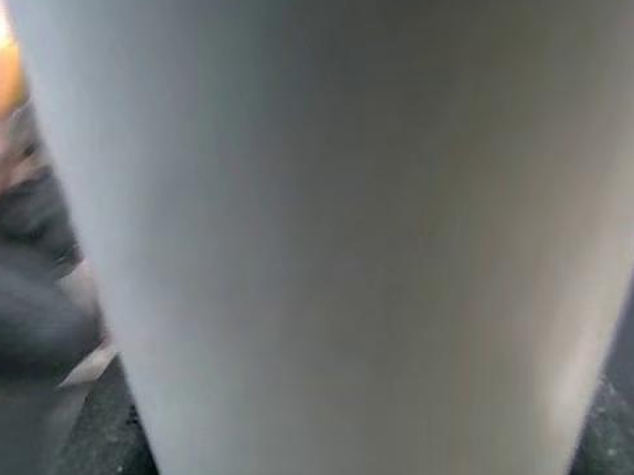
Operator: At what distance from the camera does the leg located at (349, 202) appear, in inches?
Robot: It's 1.8 in away.
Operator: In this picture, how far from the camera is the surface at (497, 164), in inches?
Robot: 1.8 in.
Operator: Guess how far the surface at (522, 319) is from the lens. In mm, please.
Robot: The depth is 54 mm.
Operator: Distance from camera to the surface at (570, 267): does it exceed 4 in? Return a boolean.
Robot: false
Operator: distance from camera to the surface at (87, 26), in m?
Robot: That's 0.042 m.
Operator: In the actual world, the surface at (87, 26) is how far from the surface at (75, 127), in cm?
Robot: 1.0 cm
